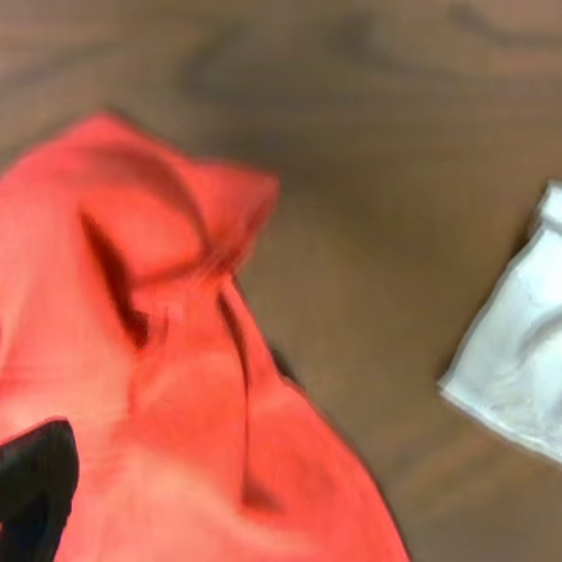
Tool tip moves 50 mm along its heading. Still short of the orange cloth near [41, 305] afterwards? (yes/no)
Yes.
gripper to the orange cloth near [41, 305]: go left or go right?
Left.
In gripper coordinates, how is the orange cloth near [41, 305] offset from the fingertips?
Left by 122 mm, down by 28 mm, forward by 118 mm.
